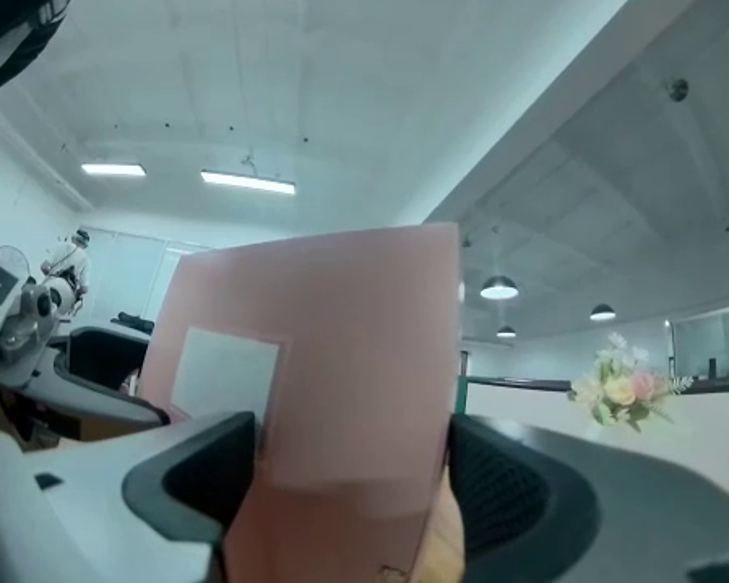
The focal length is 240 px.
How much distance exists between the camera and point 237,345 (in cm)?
10.5

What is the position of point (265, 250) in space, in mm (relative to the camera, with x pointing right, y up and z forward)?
(-51, 21, 120)

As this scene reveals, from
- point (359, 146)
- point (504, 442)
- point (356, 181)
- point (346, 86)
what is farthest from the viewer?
point (356, 181)

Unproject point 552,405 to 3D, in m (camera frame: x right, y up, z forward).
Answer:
(0.556, -0.329, 0.586)

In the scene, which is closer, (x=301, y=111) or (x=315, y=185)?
(x=301, y=111)

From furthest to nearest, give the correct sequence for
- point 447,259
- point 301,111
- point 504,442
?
point 301,111 → point 447,259 → point 504,442

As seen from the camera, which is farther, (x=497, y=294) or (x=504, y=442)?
(x=497, y=294)

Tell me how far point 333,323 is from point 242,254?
0.228 feet

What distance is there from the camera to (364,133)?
280.4 cm

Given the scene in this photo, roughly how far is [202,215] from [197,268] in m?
4.636

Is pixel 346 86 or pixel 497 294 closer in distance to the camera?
pixel 346 86

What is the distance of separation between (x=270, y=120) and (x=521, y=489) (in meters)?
3.660

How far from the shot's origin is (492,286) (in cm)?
319.2

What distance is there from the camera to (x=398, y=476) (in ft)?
0.224

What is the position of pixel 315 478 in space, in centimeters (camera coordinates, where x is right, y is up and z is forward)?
(-1.7, -6.8, 7.4)

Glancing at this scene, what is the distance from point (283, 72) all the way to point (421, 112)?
1.597m

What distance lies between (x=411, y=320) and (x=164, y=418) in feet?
0.464

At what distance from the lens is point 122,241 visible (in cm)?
311.0

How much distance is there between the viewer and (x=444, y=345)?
8.3 cm

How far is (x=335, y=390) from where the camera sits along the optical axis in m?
0.087

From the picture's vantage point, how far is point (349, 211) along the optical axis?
162.95 inches

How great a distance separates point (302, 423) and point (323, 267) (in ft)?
0.214

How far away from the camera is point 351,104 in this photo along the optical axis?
7.992 feet
